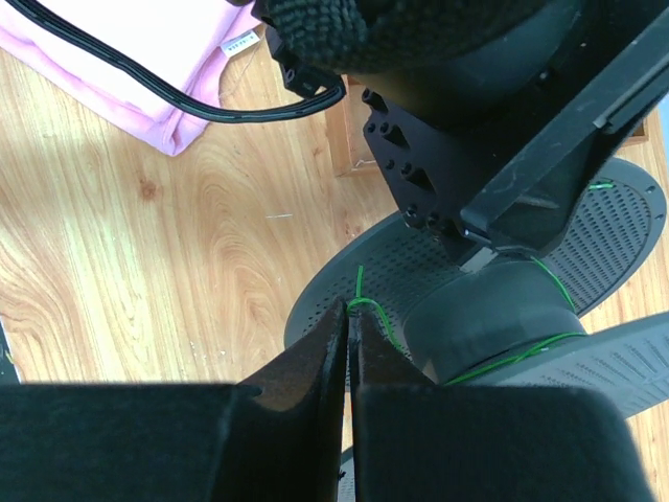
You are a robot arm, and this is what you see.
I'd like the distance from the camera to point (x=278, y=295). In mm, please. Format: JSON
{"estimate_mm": 395}
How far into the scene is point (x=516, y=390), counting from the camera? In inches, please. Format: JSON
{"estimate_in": 1.3}
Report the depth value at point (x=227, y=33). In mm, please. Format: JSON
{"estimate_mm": 362}
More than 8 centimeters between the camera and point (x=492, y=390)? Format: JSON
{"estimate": false}
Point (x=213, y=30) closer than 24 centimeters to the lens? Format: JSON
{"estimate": false}
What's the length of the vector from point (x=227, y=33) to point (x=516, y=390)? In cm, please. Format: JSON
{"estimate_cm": 38.9}
